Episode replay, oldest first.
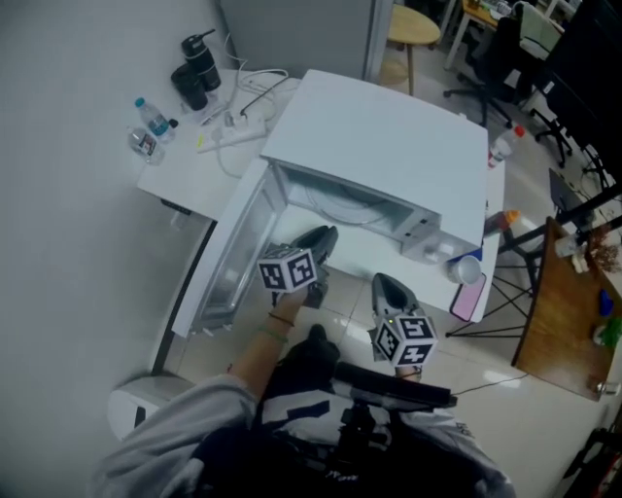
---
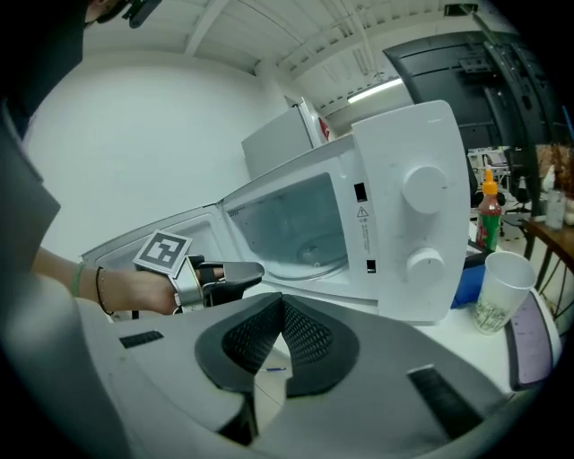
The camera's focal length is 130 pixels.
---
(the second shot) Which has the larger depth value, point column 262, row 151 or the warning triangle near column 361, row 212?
point column 262, row 151
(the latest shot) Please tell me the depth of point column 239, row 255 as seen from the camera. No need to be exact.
approximately 37 cm
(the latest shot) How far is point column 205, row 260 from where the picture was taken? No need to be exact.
approximately 31 cm
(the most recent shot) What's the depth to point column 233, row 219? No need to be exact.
approximately 36 cm
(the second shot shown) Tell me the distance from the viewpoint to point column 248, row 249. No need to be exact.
approximately 39 cm
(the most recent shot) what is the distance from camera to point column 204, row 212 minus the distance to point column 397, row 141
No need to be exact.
approximately 22 cm
